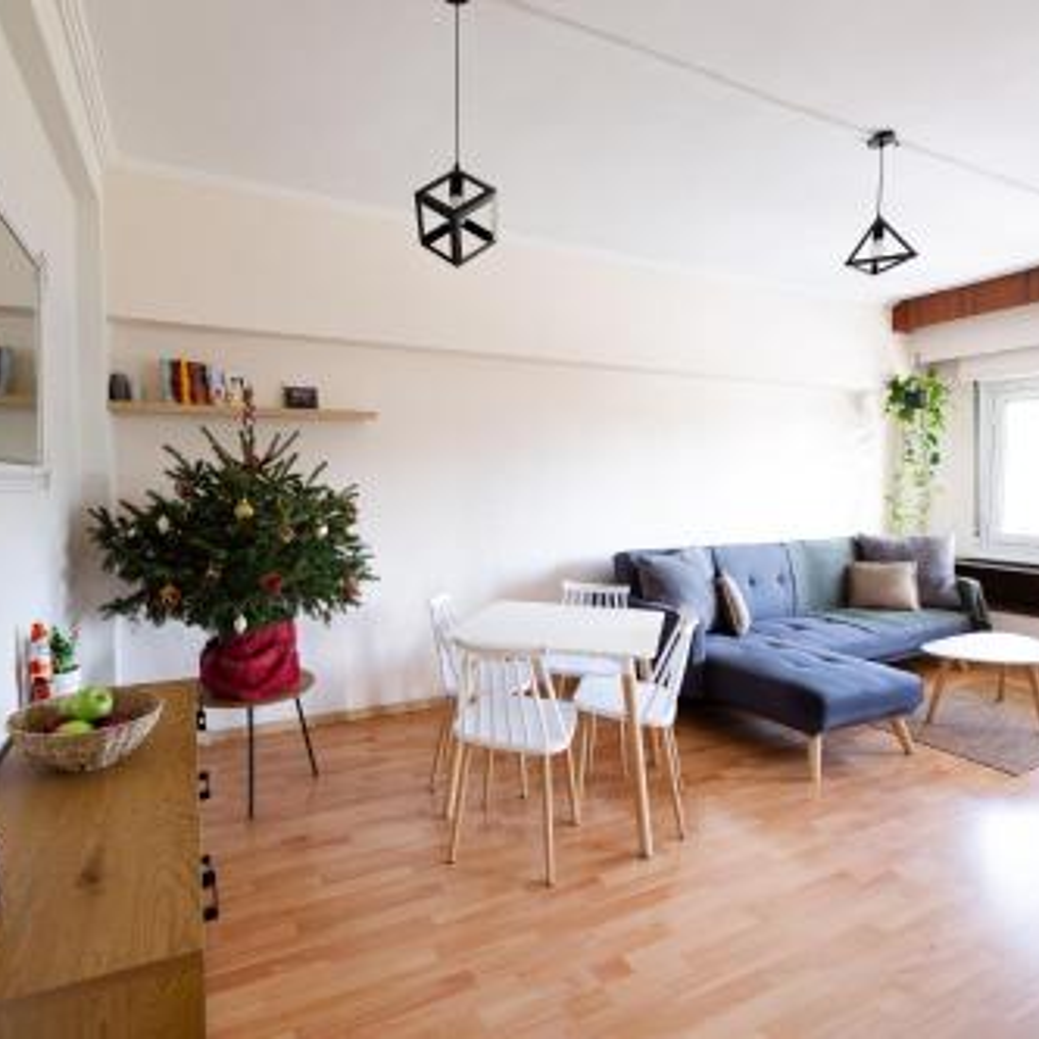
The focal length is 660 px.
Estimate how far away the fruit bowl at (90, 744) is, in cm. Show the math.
Edge pixels: (9, 732), (163, 710)
Real size ≈ 34.6 cm
Size in pixels = √((163 - 9)² + (732 - 710)²) = 156 px
Depth = focal length × real size / size in pixels = 660 × 34.6 / 156 = 146.4 cm
